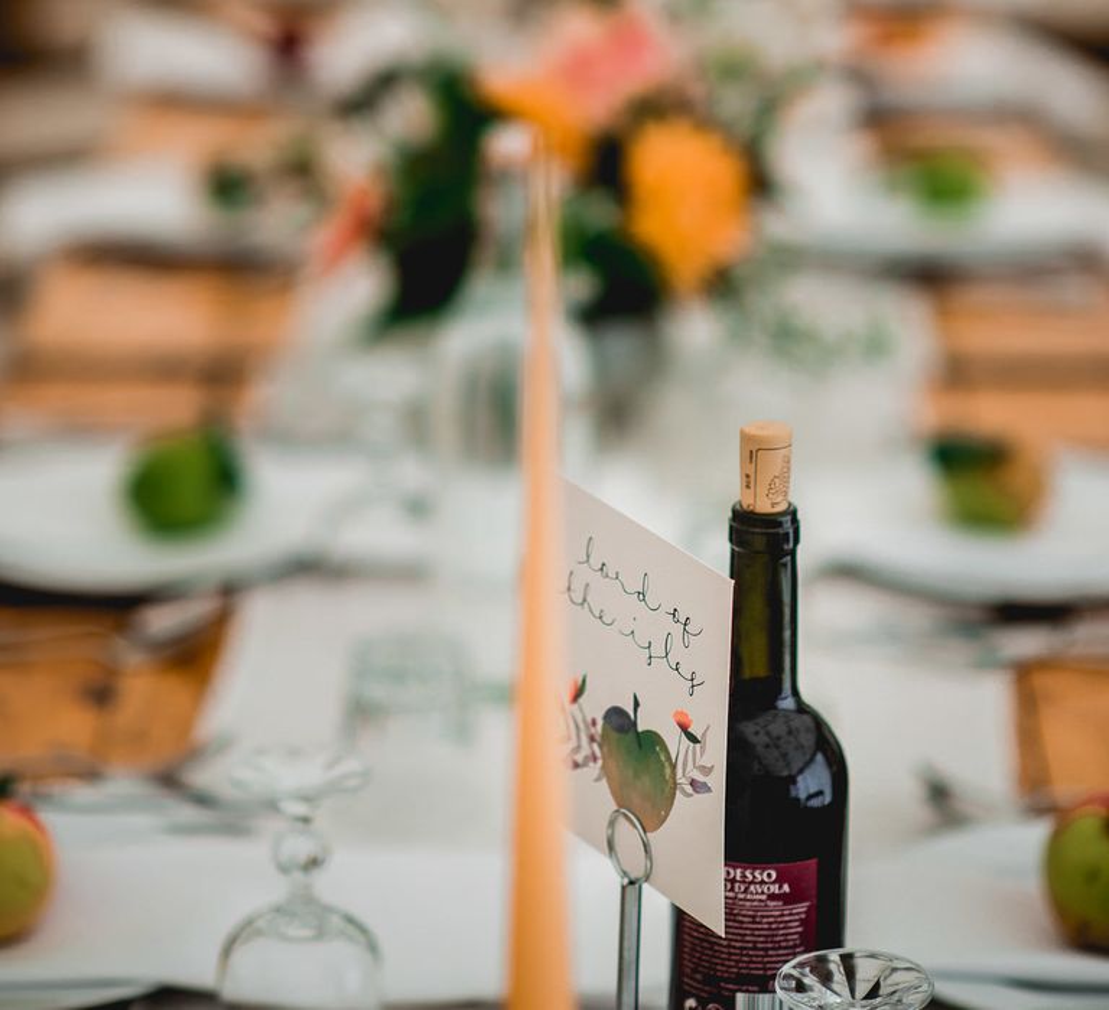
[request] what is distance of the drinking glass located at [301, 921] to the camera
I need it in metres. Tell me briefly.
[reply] Roughly 1.25 m.
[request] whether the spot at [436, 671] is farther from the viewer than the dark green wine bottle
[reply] Yes.
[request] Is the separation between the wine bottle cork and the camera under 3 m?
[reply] Yes.
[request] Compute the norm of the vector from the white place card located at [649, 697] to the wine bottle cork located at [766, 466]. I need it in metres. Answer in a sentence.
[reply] I'd say 0.11 m.
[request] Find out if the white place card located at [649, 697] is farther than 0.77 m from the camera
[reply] Yes.
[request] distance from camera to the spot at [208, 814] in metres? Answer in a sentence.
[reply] I'd estimate 1.57 m.
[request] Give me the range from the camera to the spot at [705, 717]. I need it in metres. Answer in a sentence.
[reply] It's 1.13 m away.
